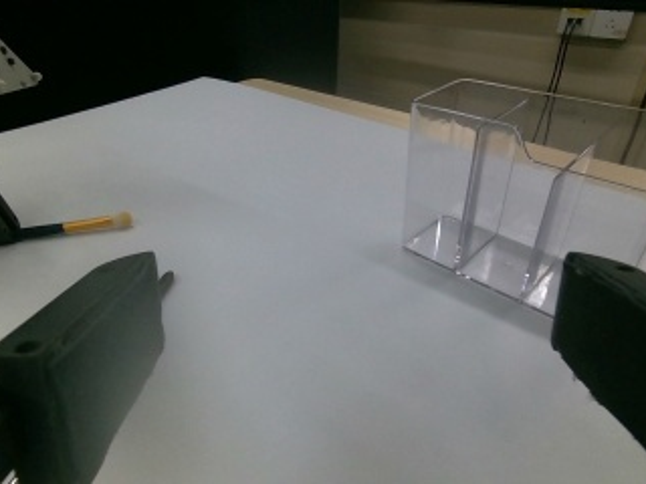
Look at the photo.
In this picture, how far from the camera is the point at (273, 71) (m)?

1.255 m

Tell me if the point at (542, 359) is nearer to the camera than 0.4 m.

yes

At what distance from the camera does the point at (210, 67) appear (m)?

1.104 m

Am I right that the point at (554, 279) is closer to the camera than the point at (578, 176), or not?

no

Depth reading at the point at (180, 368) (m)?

0.220 m

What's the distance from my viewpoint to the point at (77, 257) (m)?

0.302 m

